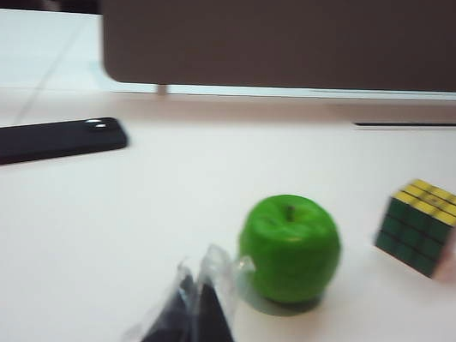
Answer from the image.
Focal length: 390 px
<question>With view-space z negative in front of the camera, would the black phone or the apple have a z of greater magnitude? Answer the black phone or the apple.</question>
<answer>the black phone</answer>
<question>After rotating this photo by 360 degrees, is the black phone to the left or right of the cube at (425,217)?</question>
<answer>left</answer>
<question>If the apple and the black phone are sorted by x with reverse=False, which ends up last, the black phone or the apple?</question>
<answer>the apple</answer>
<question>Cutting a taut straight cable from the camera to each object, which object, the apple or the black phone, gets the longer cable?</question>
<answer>the black phone</answer>
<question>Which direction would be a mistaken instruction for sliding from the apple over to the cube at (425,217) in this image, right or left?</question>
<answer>left</answer>
